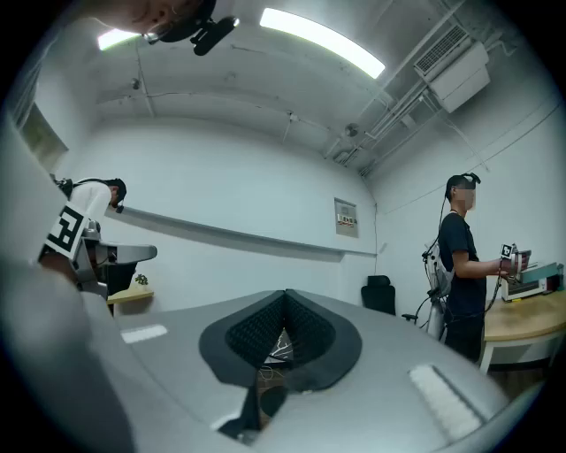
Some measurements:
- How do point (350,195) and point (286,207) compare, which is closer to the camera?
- Point (286,207)
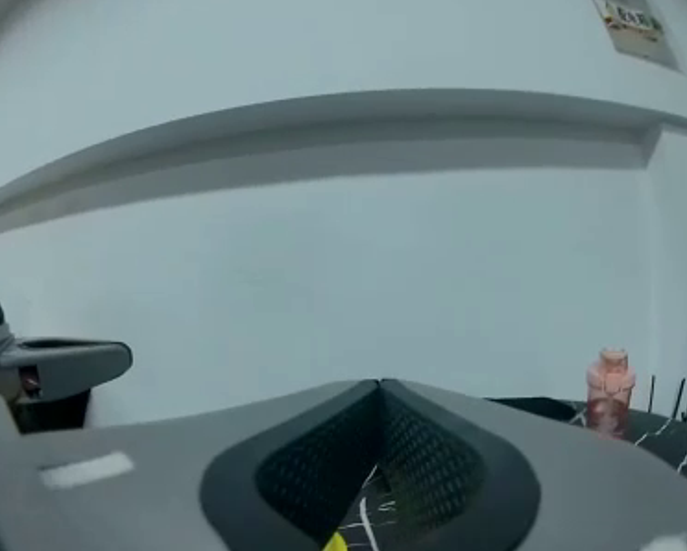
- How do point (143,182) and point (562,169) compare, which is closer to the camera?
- Point (562,169)
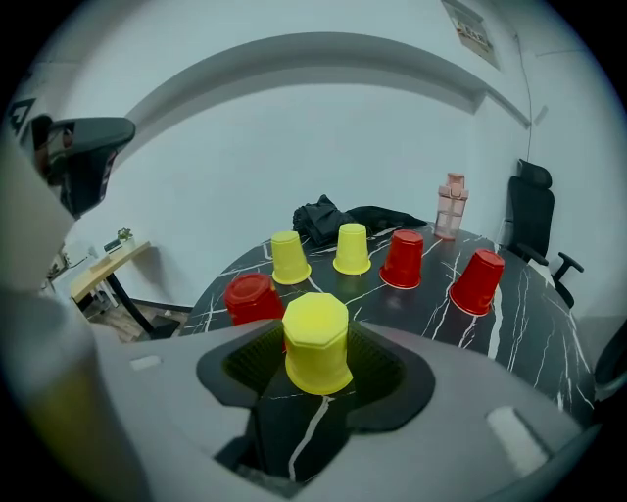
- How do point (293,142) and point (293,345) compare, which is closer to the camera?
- Point (293,345)
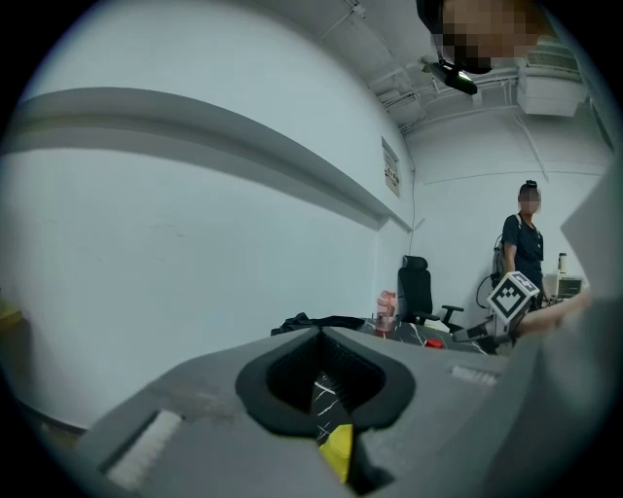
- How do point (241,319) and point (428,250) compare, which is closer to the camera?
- Point (241,319)
